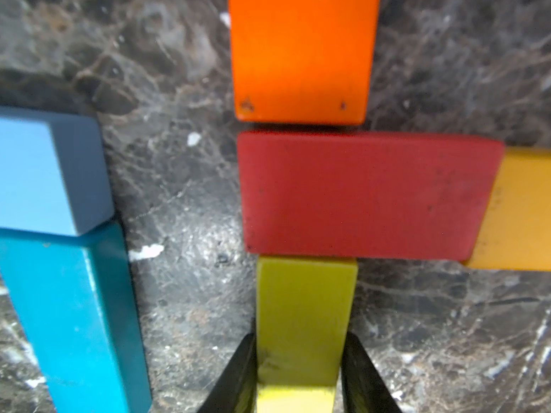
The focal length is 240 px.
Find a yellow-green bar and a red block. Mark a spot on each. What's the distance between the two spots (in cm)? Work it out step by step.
Yellow-green bar: at (304, 304), depth ≈ 7.2 cm
Red block: at (365, 195), depth ≈ 6.0 cm
Difference across the image ≈ 3.4 cm
Depth difference = 7.2 − 6.0 = 1.2 cm
Total distance = √(difference across the image² + depth difference²) = √(3.4² + 1.2²) = 3.6 cm
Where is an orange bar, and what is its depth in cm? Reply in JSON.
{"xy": [301, 54], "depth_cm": 4.9}
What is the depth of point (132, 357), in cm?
9.4
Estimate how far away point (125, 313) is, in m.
0.086
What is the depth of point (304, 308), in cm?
7.3
